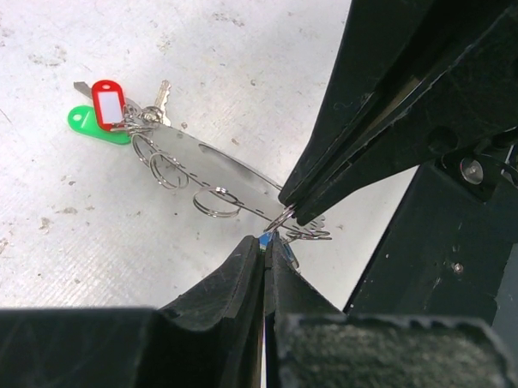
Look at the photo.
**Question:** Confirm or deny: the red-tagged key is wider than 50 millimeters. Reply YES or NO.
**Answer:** NO

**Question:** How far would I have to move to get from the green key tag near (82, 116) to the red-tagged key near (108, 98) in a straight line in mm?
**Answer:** 23 millimeters

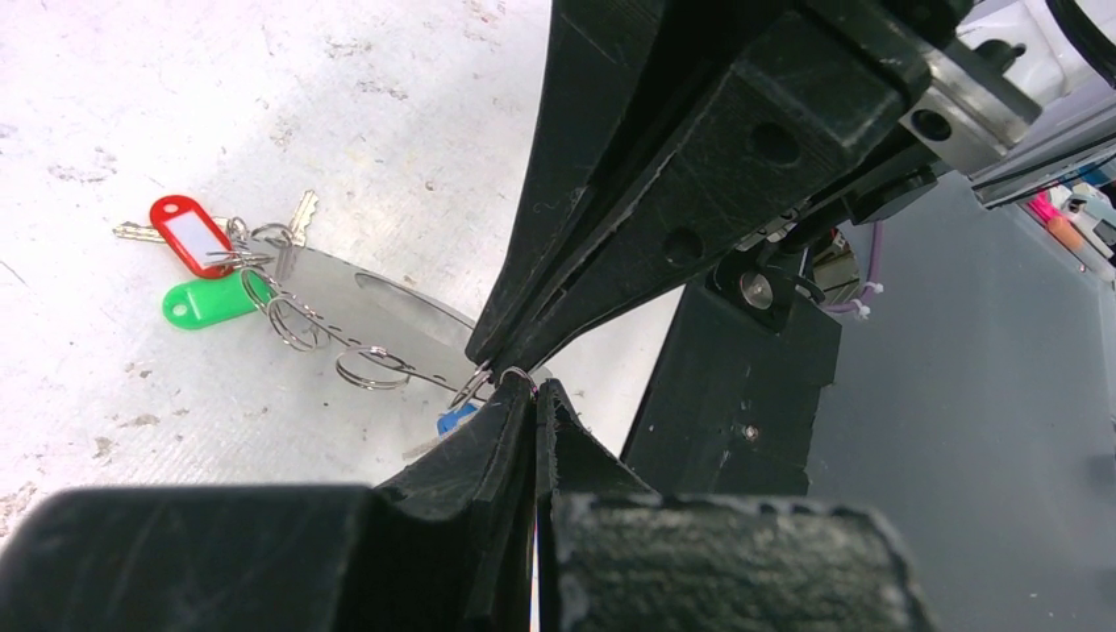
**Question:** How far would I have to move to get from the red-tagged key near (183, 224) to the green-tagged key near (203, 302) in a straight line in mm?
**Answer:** 41 millimeters

